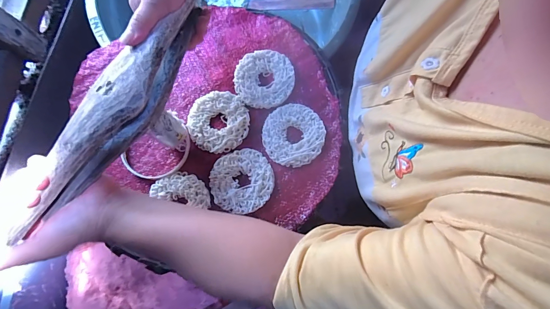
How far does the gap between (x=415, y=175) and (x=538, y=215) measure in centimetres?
9.8

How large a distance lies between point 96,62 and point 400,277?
0.45 metres

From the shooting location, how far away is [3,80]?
0.47m

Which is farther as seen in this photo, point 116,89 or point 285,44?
point 285,44

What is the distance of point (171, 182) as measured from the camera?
38.5cm

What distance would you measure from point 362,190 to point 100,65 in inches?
14.98

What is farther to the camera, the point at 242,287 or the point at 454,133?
the point at 242,287

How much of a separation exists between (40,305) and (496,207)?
23.02 inches

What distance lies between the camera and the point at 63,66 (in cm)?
47.1

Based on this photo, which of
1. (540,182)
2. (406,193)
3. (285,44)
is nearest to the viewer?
(540,182)

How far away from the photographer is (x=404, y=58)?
0.955 feet

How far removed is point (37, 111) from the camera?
44.9 centimetres

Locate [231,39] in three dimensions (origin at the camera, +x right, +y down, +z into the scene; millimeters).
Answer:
(-61, -160, 432)

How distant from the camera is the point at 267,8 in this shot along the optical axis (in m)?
0.60

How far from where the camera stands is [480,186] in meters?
0.17

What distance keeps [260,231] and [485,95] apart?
0.688 ft

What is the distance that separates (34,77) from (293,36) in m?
0.52

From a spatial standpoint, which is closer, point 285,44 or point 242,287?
point 242,287

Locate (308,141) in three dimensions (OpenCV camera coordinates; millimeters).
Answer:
(42, -16, 388)

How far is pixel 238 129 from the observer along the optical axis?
397 mm

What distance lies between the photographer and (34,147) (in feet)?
1.44

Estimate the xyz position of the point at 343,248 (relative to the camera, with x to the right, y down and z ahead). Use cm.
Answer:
(5.1, 7.0, 23.1)

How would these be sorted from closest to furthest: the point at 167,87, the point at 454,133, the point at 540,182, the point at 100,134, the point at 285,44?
the point at 540,182 < the point at 454,133 < the point at 100,134 < the point at 167,87 < the point at 285,44
